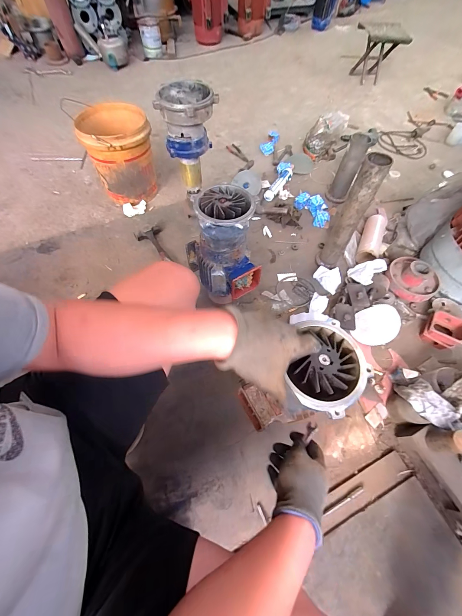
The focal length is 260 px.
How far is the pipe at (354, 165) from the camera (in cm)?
122.9
